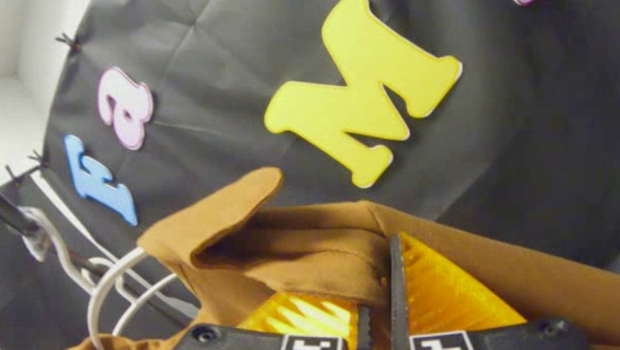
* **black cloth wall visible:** yes
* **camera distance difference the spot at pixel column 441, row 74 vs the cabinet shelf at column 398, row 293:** not in view
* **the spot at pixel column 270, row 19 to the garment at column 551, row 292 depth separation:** 51.1 cm
